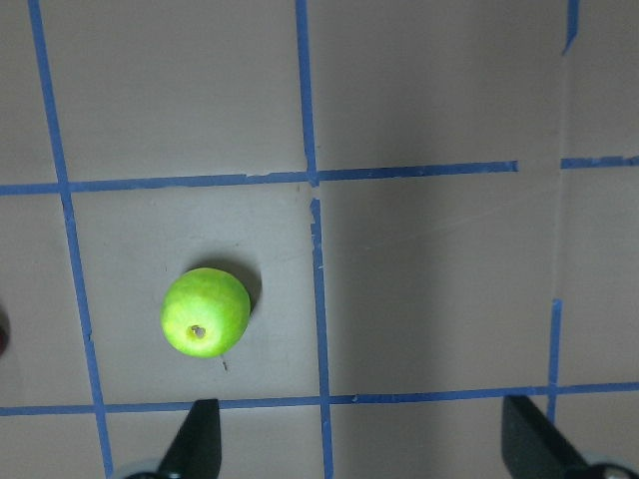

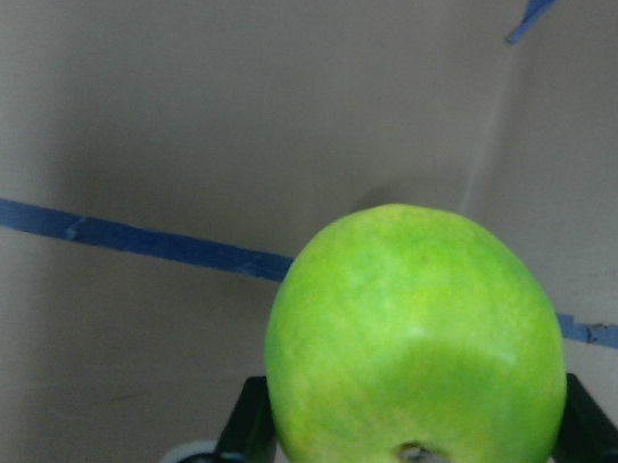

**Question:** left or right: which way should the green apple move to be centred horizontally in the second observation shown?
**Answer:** left

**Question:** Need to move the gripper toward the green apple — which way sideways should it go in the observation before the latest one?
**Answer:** left

